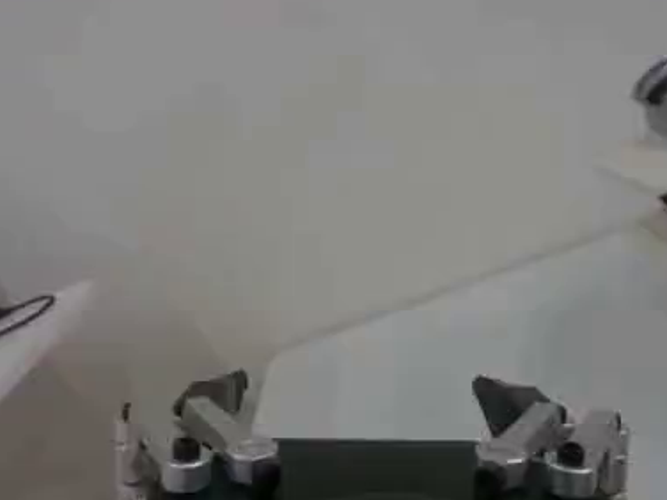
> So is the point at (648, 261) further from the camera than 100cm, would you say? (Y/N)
N.
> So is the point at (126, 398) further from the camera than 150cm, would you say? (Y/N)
N.
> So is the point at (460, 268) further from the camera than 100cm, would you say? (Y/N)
N.
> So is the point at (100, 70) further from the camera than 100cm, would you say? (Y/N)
N.
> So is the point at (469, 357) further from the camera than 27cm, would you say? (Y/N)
Y.
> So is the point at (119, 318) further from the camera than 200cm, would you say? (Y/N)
N.
